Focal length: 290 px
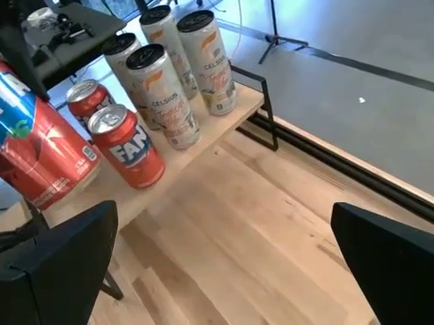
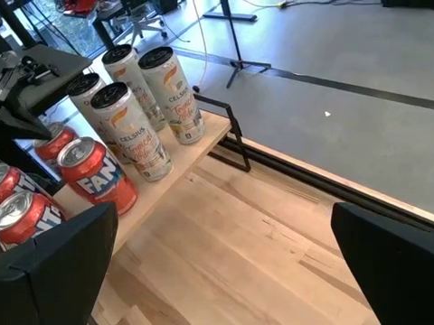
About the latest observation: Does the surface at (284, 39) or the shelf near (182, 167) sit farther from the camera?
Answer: the surface at (284, 39)
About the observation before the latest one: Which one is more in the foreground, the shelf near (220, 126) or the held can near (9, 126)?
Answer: the held can
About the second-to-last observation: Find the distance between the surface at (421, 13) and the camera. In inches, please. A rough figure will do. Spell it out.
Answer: eighty-five inches
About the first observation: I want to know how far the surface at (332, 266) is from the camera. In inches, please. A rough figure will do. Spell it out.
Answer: eighteen inches
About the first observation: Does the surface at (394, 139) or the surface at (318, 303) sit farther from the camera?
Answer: the surface at (394, 139)
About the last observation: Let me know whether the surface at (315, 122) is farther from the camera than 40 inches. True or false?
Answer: true
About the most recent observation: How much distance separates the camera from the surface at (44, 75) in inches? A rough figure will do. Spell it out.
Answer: thirty-five inches
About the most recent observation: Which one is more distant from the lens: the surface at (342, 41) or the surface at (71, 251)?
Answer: the surface at (342, 41)
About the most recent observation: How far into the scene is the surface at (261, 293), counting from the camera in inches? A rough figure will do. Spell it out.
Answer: eighteen inches
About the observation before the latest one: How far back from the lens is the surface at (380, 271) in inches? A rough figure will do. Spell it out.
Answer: three inches
